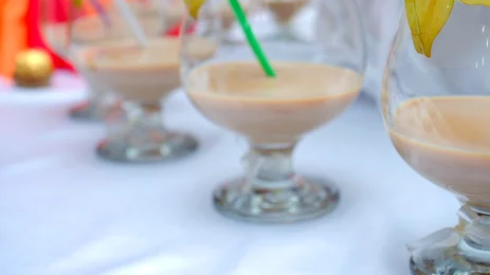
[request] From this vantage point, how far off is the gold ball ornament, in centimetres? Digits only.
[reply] 75.9
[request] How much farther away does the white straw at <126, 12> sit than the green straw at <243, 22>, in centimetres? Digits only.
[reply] 9.1
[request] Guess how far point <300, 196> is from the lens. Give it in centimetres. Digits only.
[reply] 51.7
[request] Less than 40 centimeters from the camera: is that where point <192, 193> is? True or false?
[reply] false
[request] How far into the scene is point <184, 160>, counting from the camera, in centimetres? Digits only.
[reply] 58.7
